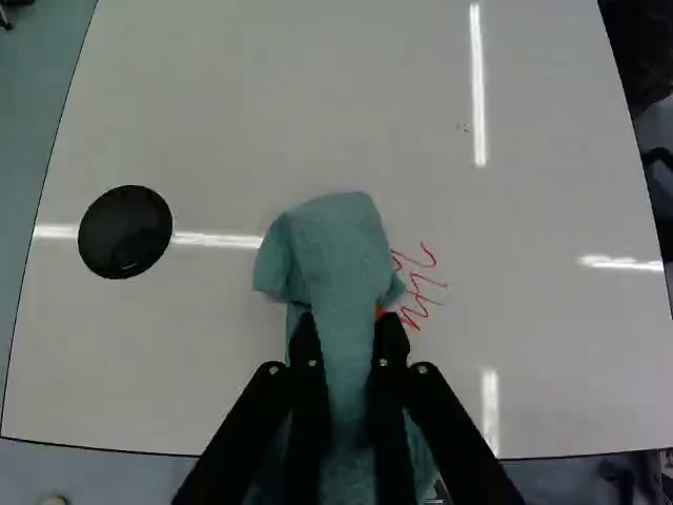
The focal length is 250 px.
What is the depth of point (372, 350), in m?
0.135
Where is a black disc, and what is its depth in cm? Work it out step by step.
Position in the image: (124, 233)
Edges: (85, 264), (164, 199)
Span in the image = sqrt((164 - 85)^2 + (264 - 199)^2) = 102 px
True span ≈ 8.1 cm
Depth = focal length * true span / span in the image = 250 * 8.1 / 102 = 19.9 cm
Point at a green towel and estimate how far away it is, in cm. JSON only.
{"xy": [337, 242], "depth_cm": 17.2}
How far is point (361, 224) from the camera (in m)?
0.185
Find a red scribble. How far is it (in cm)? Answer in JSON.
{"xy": [421, 285], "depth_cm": 20.9}
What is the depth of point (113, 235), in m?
0.207
